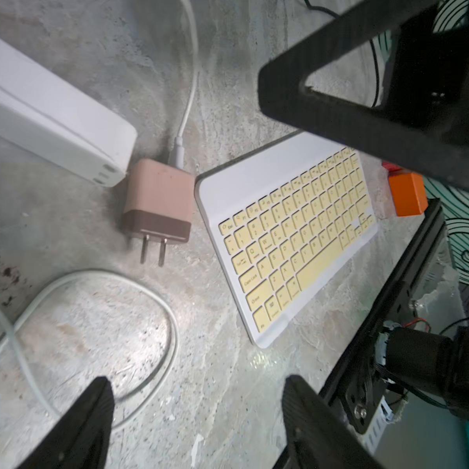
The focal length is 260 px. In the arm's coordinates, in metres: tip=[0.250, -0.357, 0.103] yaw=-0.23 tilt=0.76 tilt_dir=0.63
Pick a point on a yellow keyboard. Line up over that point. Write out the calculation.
Yellow keyboard: pixel (291, 230)
Where the gripper would land: (122, 331)
Error right in the image ≈ 0.162 m
Error up in the image ≈ 0.071 m
Image right, in the arm's axes = (cos(yaw), sin(yaw)) = (cos(-0.23), sin(-0.23)) = (0.974, -0.228)
Image up, in the arm's axes = (-sin(yaw), cos(yaw)) = (0.228, 0.974)
Move = error right × image right + error up × image up = 0.162 × (0.974, -0.228) + 0.071 × (0.228, 0.974) = (0.174, 0.032) m
New position = tip + move = (0.250, -0.357) + (0.174, 0.032) = (0.424, -0.325) m
Length of the move = √(0.174² + 0.032²) = 0.177 m
Lined up to begin with (within 0.02 m)? 0.177 ≥ 0.02, so no
